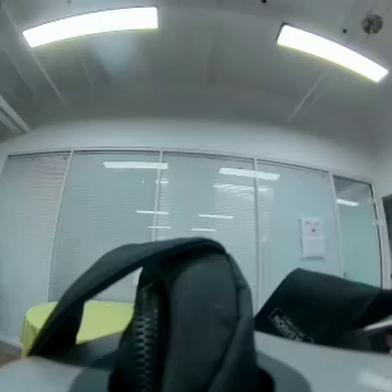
Calculate the distance from the surface at column 122, row 199 to the surface at column 131, row 55. (in feet) A rough figure will do.
6
Can you tell how far the surface at column 200, row 57 is from the camera in feet? A rough figure will do.
8
Is the distance from the camera to the surface at column 298, row 74 greater than the distance to the surface at column 122, row 199?
Yes
Quick one: depth of the surface at column 216, row 140 in feet? A rough figure will do.
8
How far off is the surface at column 131, row 55 from whoever took this picture in feet? A rough figure will do.
7
Estimate the camera's range to the surface at column 167, row 149. (in feet) A rough figure will do.
7
